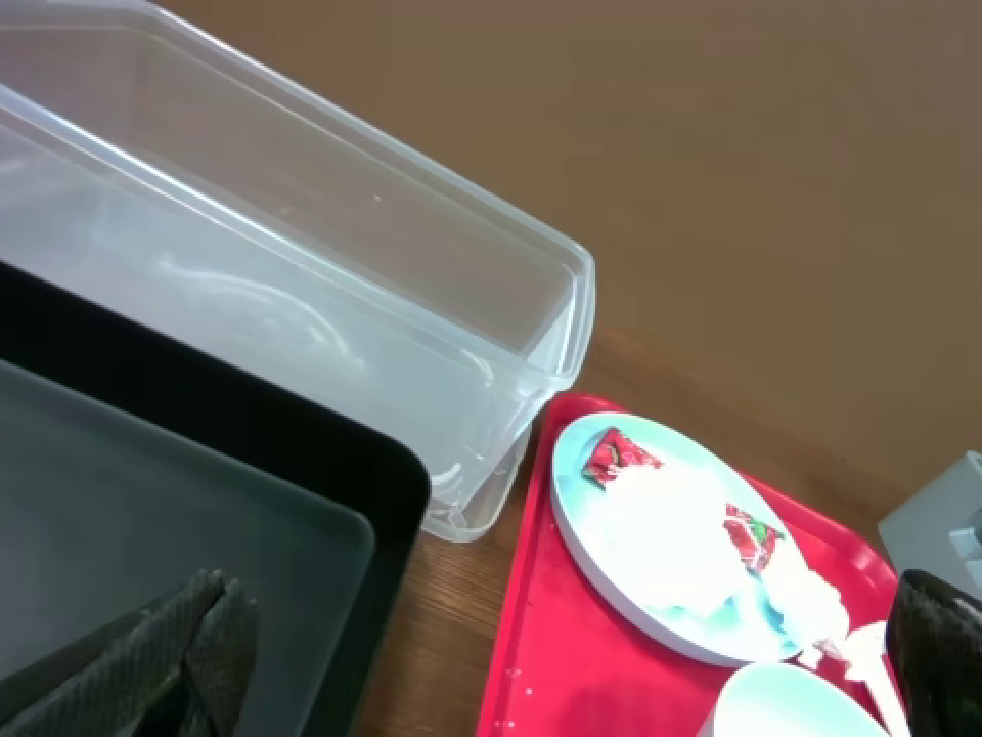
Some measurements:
Prompt: Swiping the cup at pixel (778, 699) toward the gripper: left or right, from the camera's view?
Response: left

Prompt: Trimming one side off the image so that the part of the plate at pixel (731, 637) is cut out, which side goes, the left or right?
Response: right

